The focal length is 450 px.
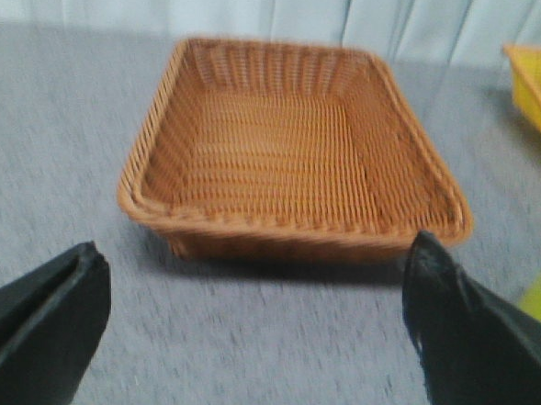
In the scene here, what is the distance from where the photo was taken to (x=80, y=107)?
1.590 ft

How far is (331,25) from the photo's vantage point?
701 millimetres

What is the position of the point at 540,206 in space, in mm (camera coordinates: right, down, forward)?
(261, 3, 440)

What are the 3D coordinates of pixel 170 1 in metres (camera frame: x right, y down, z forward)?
(-0.151, -0.303, 0.667)

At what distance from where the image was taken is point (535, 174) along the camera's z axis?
484 millimetres

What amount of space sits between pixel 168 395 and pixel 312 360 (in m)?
0.088

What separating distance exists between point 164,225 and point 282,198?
141 mm

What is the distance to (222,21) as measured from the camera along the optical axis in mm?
693

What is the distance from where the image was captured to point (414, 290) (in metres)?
0.101

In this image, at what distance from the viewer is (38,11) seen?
66.2cm

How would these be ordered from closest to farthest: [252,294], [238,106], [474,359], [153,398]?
1. [474,359]
2. [153,398]
3. [252,294]
4. [238,106]

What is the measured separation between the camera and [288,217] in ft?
1.226

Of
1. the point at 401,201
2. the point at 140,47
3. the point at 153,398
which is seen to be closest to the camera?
the point at 153,398

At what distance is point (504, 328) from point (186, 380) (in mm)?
228

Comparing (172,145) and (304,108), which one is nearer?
(172,145)

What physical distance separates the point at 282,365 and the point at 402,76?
1.696 ft

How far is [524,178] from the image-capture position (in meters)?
0.477

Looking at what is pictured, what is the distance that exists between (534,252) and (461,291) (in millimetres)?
357

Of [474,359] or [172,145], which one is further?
[172,145]

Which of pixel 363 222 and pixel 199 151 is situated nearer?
pixel 363 222

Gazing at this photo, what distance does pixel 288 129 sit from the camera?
48.1 centimetres

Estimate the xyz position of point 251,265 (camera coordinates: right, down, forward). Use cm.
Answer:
(-1.4, 4.7, 33.9)

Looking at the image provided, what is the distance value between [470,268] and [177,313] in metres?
0.229
